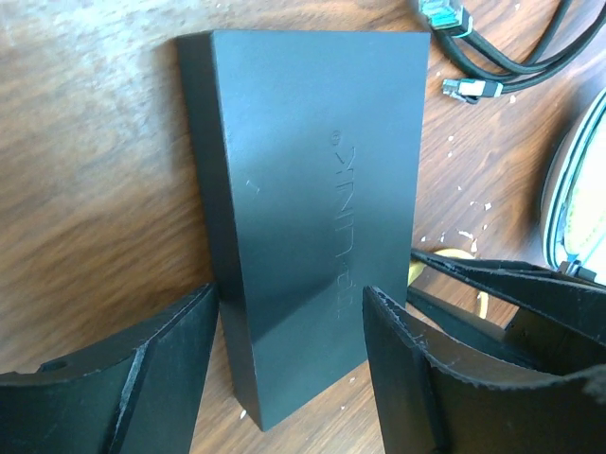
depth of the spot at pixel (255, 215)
about 0.121 meters
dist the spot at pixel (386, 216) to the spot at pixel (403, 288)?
about 0.054 meters
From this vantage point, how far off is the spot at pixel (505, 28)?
about 0.234 meters
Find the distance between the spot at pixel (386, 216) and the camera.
about 0.168 meters
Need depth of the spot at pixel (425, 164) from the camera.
about 0.224 meters
